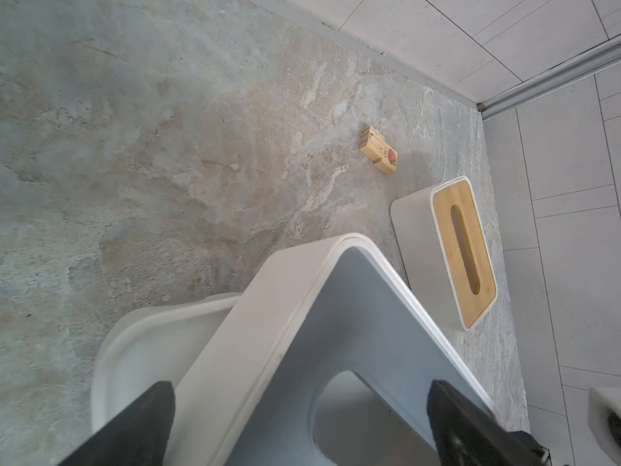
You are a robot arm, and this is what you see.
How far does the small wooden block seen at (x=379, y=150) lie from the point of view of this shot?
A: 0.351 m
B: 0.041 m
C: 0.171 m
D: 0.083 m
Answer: A: 0.351 m
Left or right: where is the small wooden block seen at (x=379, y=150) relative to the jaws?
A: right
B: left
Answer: A: right
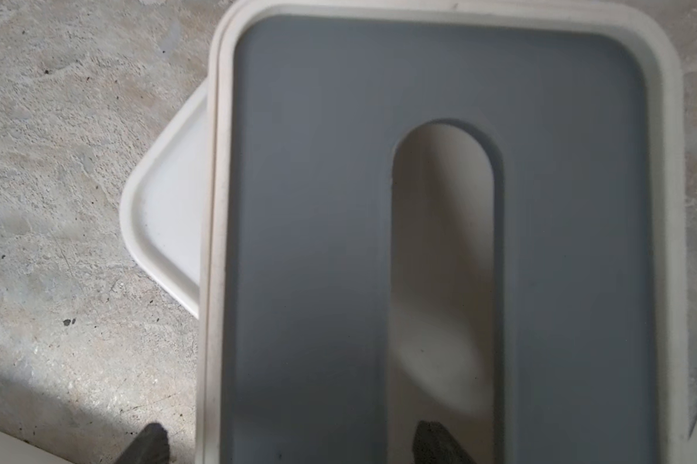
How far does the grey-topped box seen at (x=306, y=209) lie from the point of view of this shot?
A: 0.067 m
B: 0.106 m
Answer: B: 0.106 m
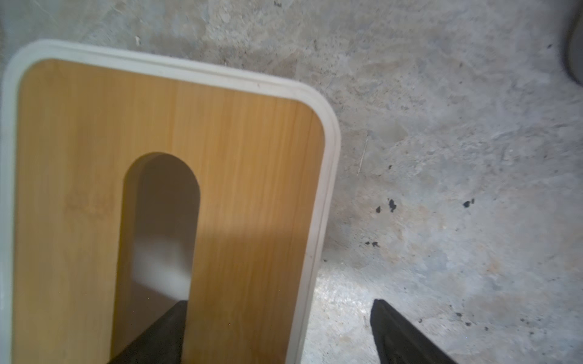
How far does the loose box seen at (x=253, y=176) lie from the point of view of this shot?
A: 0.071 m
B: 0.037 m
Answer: A: 0.071 m
